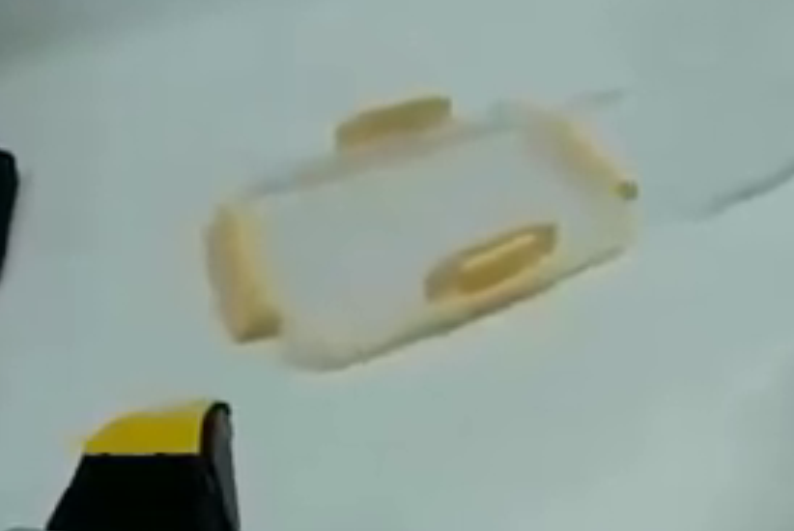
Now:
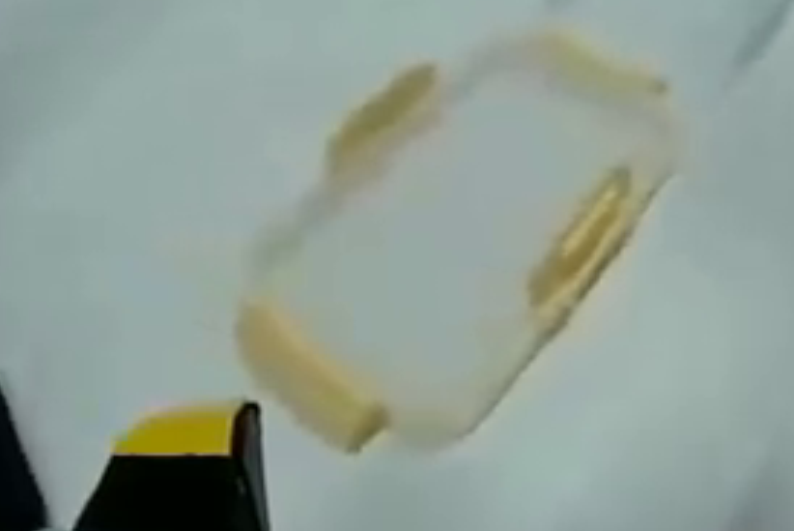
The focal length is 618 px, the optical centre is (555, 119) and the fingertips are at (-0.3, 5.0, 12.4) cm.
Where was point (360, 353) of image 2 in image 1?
[288, 281]
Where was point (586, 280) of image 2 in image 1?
[488, 303]
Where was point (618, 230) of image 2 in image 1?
[533, 278]
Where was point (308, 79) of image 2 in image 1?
[356, 82]
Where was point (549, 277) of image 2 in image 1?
[445, 281]
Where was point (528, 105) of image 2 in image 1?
[512, 161]
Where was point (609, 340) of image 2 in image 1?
[489, 356]
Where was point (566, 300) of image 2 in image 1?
[461, 309]
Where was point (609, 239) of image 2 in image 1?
[522, 281]
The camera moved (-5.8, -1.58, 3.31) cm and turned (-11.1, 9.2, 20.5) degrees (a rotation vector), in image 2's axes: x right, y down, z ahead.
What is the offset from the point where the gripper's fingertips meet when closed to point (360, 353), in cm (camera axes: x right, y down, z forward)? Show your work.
In image 1: (288, 281)
Lens distortion: noticeable, but triangulation still works here
With the camera's turn undone = (288, 281) rotated by (11.1, -9.2, -20.5) degrees = (236, 270)
Disparity in x = 236 - 360 = -124 px
Pixels from centre = 236 - 555 = -319 px
Depth = (focal length * move right - pixels from centre * move ahead) / disparity = (618 * (-5.8) - (-319) * 3.31) / (-124) = (-3584.4 - (-1055.89)) / (-124) = -2528.51 / (-124) = 20.4 cm
Right of the camera: about -7.0 cm
Down from the camera: about 8.4 cm
Offset = (right, down, depth) - fingertips = (-7.0, 8.4, 20.4) - (-0.3, 5.0, 12.4) = (-6.7, 3.4, 8.0) cm
Is that point where the fingertips would close? no
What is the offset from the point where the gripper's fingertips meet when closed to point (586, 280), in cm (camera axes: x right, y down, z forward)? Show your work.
In image 1: (488, 303)
Lens distortion: small
With the camera's turn undone = (488, 303) rotated by (11.1, -9.2, -20.5) degrees = (439, 212)
Disparity in x = 439 - 586 = -147 px
Pixels from centre = 439 - 555 = -116 px
Depth = (focal length * move right - pixels from centre * move ahead) / disparity = (618 * (-5.8) - (-116) * 3.31) / (-147) = (-3584.4 - (-383.96)) / (-147) = -3200.44 / (-147) = 21.8 cm
Right of the camera = (x - centre x) * depth / focal length = (586 - 555) * 21.8 / 618 = 1.1 cm
Down from the camera = (y - centre y) * depth / focal length = (280 - 119) * 21.8 / 618 = 5.7 cm
Offset = (right, down, depth) - fingertips = (1.1, 5.7, 21.8) - (-0.3, 5.0, 12.4) = (1.4, 0.7, 9.4) cm
Is that point where the fingertips would close? no
